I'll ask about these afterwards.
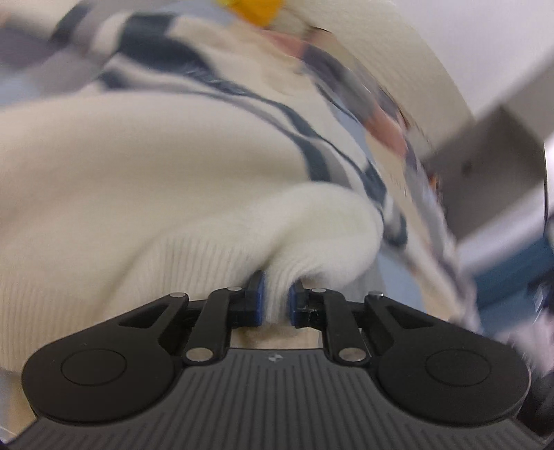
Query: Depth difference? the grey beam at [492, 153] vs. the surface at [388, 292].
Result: 35.8 inches
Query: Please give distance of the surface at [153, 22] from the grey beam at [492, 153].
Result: 75.1 inches
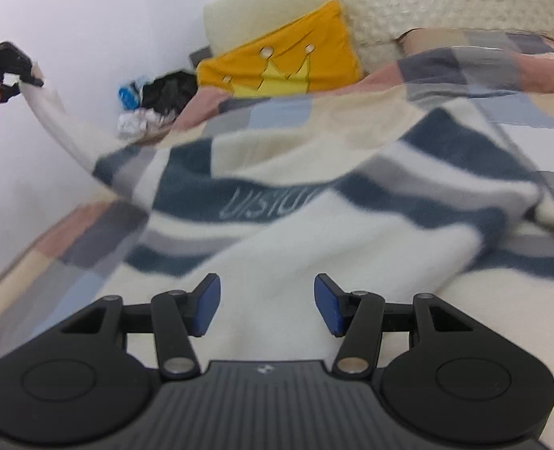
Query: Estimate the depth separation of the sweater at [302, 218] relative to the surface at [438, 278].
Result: 3.4 inches
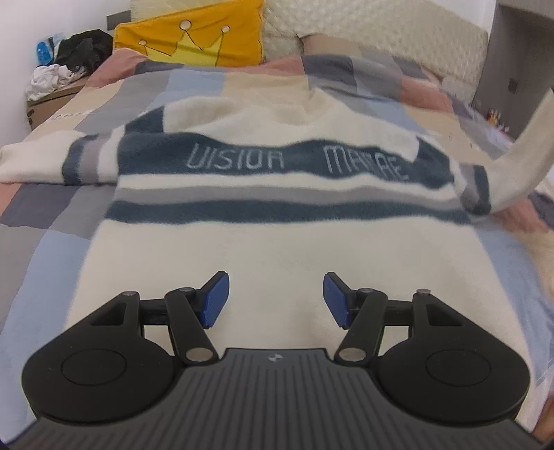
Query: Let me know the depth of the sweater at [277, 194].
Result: 11.4 inches
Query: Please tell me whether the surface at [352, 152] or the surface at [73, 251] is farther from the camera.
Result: The surface at [352, 152]
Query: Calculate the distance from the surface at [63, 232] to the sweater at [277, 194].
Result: 10.7 inches
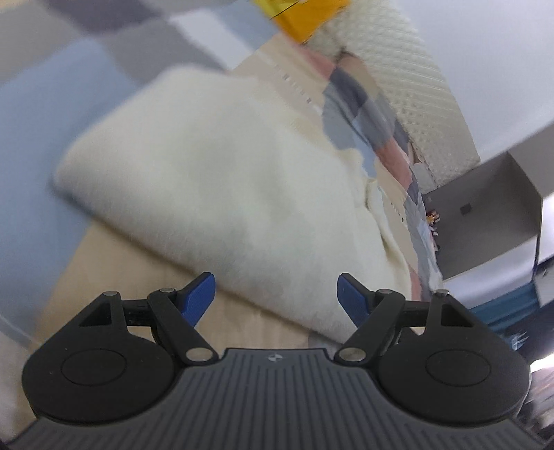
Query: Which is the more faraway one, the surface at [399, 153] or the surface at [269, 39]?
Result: The surface at [399, 153]
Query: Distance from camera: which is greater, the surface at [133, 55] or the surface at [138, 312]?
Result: The surface at [133, 55]
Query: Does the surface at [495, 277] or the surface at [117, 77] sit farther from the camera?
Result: The surface at [495, 277]
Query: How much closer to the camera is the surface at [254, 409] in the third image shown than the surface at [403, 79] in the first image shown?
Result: 38.3 inches
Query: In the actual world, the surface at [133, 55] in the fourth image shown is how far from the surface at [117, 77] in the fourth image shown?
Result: 2.2 inches
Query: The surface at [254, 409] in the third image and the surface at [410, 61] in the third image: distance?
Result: 50.8 inches
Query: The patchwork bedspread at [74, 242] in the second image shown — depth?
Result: 18.3 inches
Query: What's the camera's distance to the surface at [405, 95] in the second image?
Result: 22.9 inches
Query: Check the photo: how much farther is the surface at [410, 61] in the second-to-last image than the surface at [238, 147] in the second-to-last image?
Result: 21.2 inches
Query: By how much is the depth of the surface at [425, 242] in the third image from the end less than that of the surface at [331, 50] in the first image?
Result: 26.5 inches
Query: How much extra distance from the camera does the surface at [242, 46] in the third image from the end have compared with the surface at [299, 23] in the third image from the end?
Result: 5.2 inches
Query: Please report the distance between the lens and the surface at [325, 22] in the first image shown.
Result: 33.8 inches
